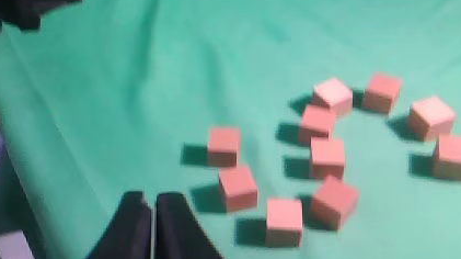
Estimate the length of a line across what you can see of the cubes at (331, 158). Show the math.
Real size ≈ 3.0 cm
Edge pixels: (310, 158), (344, 158)
Size in pixels = 344 - 310 = 34 px
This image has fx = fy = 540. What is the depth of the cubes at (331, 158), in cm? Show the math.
Distance from the camera = focal length × real size / size in pixels = 540 × 3.0 / 34 = 47.6 cm
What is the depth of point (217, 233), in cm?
48.6
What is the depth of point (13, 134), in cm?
62.2
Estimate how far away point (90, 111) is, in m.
0.635
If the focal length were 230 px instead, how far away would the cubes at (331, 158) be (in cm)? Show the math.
Distance from the camera = focal length × real size / size in pixels = 230 × 3.0 / 34 = 20.3 cm
